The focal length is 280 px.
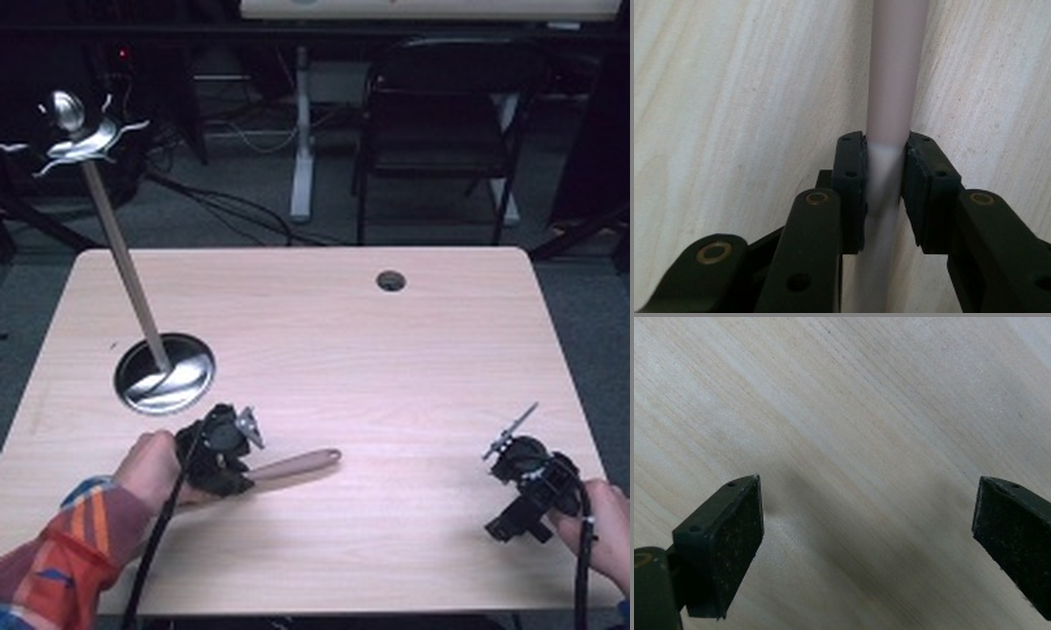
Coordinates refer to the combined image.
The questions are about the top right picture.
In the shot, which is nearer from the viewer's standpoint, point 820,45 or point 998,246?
point 998,246

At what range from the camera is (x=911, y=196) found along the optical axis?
9.0 centimetres

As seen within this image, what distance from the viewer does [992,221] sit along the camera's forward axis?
62 millimetres

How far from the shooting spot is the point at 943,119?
11.6 cm

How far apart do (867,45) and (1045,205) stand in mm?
102

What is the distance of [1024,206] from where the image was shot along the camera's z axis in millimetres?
115

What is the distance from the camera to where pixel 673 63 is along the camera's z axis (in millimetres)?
124

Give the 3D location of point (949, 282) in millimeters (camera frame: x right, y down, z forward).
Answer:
(46, 54, 117)

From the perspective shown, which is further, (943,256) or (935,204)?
(943,256)

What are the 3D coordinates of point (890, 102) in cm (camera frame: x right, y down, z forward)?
(1.4, -1.6, 8.4)

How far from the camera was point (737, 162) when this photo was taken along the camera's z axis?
0.401 feet

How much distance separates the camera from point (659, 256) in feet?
0.410

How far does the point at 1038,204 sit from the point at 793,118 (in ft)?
0.363

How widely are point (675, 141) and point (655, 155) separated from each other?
0.034 ft

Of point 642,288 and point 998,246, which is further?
point 642,288

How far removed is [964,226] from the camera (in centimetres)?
6.7

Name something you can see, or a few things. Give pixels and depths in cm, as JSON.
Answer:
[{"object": "rod", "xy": [895, 66], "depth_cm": 7.9}]

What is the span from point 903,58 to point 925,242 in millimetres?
54
